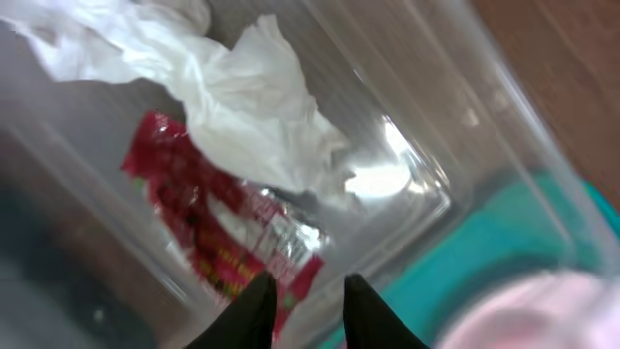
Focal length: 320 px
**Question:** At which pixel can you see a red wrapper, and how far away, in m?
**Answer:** (209, 233), 0.182 m

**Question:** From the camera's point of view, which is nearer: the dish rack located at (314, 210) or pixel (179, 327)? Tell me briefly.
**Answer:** There isn't a dish rack in this view.

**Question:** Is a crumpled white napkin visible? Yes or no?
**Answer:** yes

